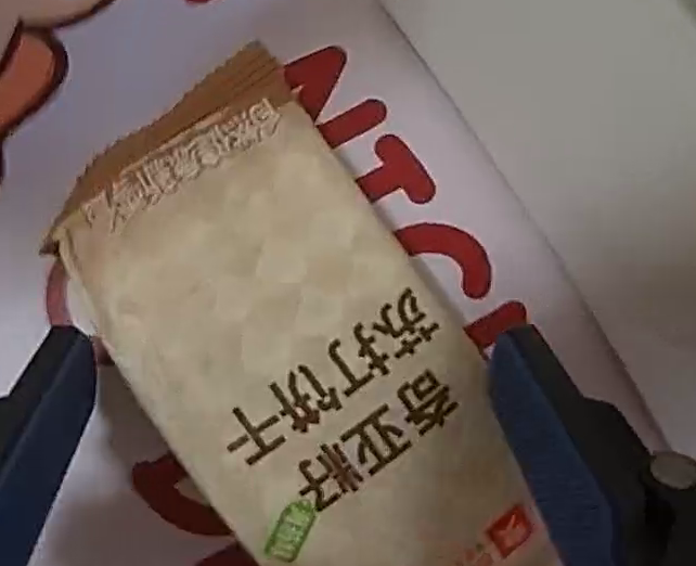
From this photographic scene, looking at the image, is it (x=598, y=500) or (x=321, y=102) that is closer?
(x=598, y=500)

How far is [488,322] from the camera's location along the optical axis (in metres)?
0.138

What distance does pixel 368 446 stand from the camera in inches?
4.62

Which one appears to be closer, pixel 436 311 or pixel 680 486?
pixel 680 486

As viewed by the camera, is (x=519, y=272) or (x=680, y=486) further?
(x=519, y=272)

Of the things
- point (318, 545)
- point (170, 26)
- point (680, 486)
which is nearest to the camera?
point (680, 486)

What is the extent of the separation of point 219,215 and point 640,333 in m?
0.085

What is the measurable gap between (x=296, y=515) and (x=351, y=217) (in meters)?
0.056

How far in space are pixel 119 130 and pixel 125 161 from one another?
17mm

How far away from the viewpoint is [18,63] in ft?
0.434

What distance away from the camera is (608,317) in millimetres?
131

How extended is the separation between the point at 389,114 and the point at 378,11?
0.027 m

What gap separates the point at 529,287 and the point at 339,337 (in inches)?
1.82

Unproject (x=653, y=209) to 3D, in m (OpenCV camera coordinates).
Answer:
(0.049, -0.010, 0.098)

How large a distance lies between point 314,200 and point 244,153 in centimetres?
1.6

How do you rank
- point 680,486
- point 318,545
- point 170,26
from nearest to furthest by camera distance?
point 680,486
point 318,545
point 170,26

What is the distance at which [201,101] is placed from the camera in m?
0.125

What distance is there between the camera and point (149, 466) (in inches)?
4.87

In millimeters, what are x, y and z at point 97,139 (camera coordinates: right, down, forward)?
(-54, -30, 132)

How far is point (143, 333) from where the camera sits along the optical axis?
0.115m

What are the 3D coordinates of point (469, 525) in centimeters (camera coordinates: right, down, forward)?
(2.3, 4.6, 11.8)

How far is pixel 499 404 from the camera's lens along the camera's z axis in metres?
0.115

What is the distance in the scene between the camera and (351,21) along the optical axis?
0.146 meters
